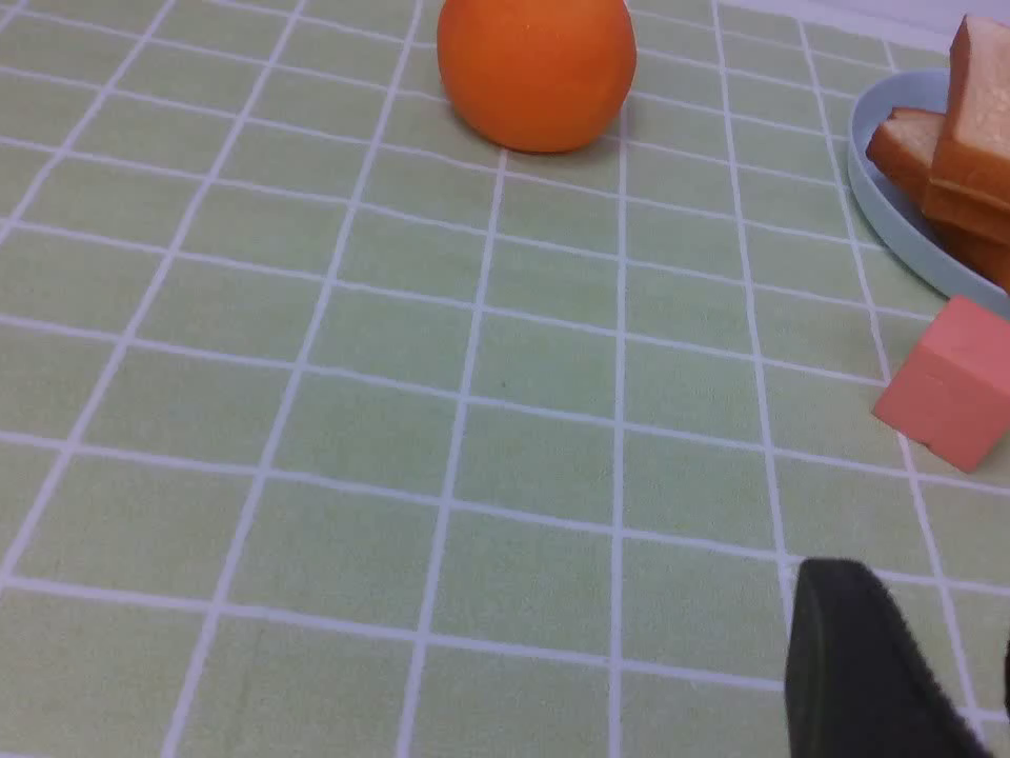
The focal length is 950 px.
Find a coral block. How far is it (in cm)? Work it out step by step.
Location: (963, 381)
Edges: (925, 446), (1004, 319)
Size in pixels = √((1004 − 925)² + (446 − 319)²) = 150 px
True size ≈ 4.7 cm
Depth = focal length × true size ÷ size in pixels = 950 × 4.7 ÷ 150 = 29.8 cm
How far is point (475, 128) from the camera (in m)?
0.381
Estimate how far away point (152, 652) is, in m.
0.209
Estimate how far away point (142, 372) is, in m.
0.261
